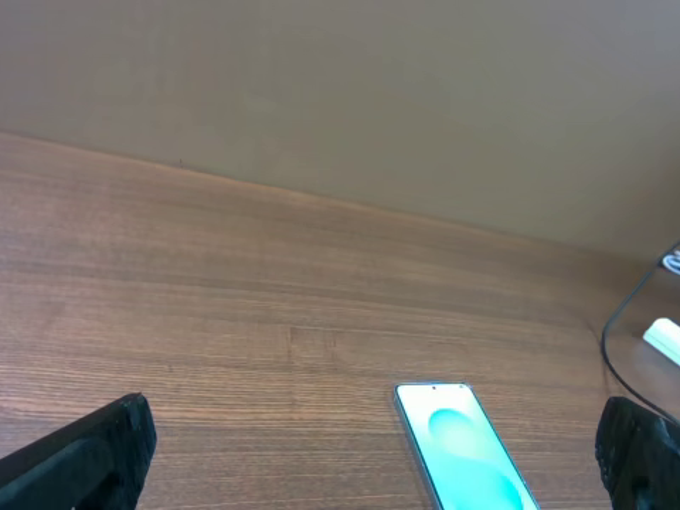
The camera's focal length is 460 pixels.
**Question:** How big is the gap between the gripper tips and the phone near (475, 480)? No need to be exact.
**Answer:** 24 centimeters

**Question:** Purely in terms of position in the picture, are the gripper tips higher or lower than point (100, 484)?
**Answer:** higher

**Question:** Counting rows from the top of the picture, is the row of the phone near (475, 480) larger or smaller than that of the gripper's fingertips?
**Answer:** larger

